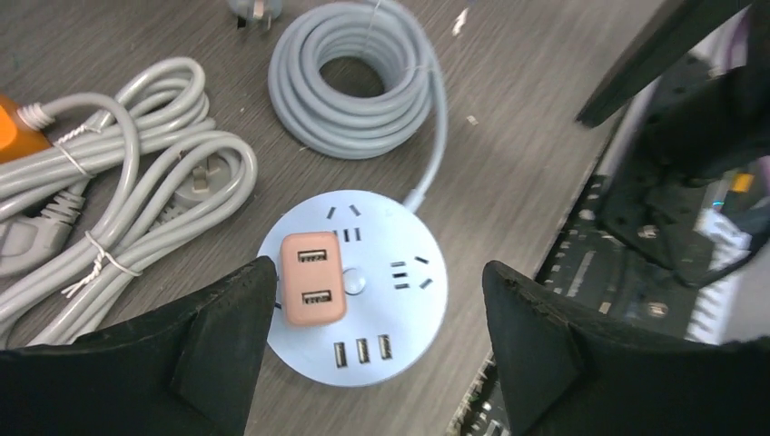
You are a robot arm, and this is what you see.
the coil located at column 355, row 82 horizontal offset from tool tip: 1.9 cm left.
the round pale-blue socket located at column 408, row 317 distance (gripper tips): 7.6 cm.
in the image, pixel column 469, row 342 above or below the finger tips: Below.
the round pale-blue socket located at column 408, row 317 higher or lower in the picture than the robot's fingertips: Lower.
